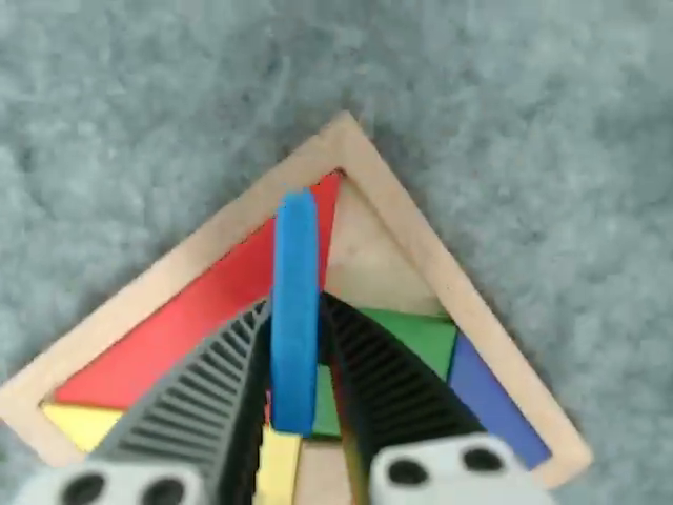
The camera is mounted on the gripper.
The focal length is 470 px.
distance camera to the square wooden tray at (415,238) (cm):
12.3
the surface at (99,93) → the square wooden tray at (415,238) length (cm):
8.8
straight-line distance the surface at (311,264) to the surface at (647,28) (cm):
10.6
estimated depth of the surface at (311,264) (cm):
10.1
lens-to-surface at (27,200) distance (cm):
12.5
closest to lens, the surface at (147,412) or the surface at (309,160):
surface at (147,412)
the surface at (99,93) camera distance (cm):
12.1
